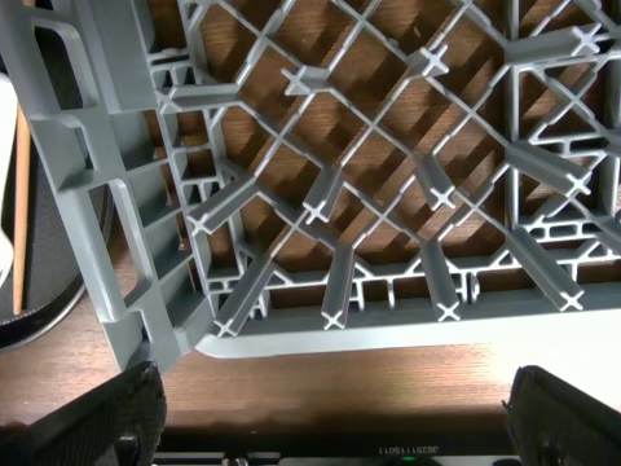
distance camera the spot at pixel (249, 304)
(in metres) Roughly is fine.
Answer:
about 0.23 m
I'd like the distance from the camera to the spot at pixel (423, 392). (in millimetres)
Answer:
about 312 mm
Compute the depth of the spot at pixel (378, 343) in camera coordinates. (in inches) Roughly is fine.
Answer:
about 11 in
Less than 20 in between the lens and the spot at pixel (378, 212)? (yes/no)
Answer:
yes
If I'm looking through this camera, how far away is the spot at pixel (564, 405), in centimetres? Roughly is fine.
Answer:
about 7 cm
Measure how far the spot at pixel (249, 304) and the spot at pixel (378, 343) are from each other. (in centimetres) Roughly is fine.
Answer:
about 10 cm
